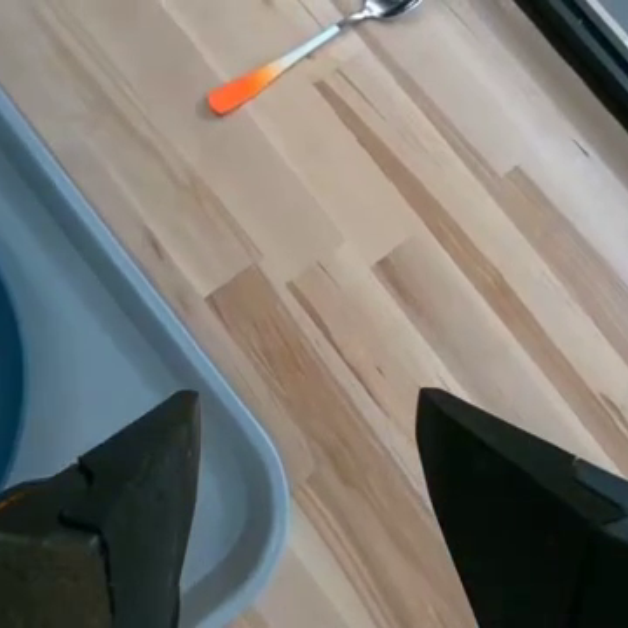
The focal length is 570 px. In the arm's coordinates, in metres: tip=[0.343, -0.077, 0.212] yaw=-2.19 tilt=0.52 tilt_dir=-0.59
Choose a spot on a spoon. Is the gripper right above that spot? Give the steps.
Spoon: at (241, 88)
Going straight down, the gripper lands at: (285, 408)
Error right in the picture ≈ -0.026 m
Error up in the picture ≈ 0.197 m
Picture right, in the arm's axes = (cos(yaw), sin(yaw)) = (cos(-2.19), sin(-2.19)) = (-0.580, -0.814)
Picture up, in the arm's axes = (-sin(yaw), cos(yaw)) = (0.814, -0.580)
Move = error right × picture right + error up × picture up = -0.026 × (-0.580, -0.814) + 0.197 × (0.814, -0.580) = (0.175, -0.093) m
Goal = tip + move = (0.343, -0.077) + (0.175, -0.093) = (0.518, -0.170) m
Distance to move = √(0.175² + (-0.093)²) = 0.198 m
Lined up (within 0.02 m)? 0.198 ≥ 0.02, so no
